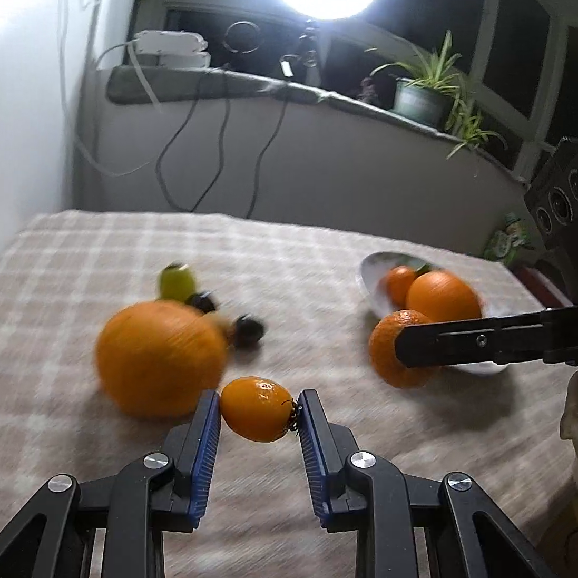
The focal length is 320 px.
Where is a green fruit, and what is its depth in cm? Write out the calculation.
Pixel: (176, 283)
Edges: (158, 282), (195, 282)
Size in the image = 195 - 158 = 37 px
Physical size ~ 2.9 cm
Depth = focal length * physical size / size in the image = 320 * 2.9 / 37 = 25.1 cm
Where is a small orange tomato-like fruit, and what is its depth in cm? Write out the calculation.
Pixel: (255, 407)
Edges: (219, 400), (290, 417)
Size in the image = sqrt((290 - 219)**2 + (417 - 400)**2) = 73 px
Physical size ~ 2.7 cm
Depth = focal length * physical size / size in the image = 320 * 2.7 / 73 = 11.8 cm
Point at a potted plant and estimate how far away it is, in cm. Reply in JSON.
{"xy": [424, 97], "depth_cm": 59.3}
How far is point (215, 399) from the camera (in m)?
0.114
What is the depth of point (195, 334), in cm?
16.1
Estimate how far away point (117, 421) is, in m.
0.166
